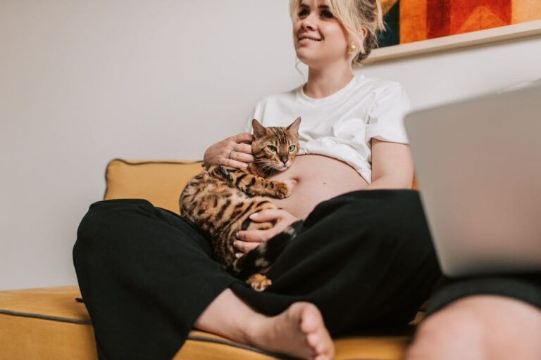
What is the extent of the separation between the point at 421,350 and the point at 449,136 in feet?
0.91

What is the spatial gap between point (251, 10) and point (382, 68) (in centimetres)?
63

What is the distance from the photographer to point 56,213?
2607 mm

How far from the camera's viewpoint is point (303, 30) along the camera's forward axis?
158 centimetres

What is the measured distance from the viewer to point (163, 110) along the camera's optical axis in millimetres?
2387

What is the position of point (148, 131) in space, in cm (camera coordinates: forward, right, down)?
(242, -56, -23)

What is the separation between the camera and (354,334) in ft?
3.18

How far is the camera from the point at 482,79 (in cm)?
166

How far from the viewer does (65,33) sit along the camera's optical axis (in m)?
2.66

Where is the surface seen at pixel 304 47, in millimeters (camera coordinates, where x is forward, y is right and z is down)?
(1573, 103, -400)

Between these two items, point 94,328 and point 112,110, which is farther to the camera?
point 112,110

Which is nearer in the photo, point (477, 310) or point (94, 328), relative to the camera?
point (477, 310)

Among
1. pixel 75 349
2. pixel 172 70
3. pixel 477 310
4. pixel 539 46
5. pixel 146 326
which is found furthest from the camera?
pixel 172 70

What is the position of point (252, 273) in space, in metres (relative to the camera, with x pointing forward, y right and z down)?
(1.14, -0.04, 0.20)

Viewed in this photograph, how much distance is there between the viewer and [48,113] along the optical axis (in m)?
2.69

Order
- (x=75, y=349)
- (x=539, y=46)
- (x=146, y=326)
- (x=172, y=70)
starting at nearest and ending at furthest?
(x=146, y=326) → (x=75, y=349) → (x=539, y=46) → (x=172, y=70)

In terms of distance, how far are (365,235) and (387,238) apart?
0.12 feet

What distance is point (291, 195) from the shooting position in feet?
4.46

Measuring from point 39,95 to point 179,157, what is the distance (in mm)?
935

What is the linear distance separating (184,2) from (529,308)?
2.03m

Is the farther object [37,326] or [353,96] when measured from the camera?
[353,96]

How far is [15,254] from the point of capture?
2.72 metres

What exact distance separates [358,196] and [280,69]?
1273mm
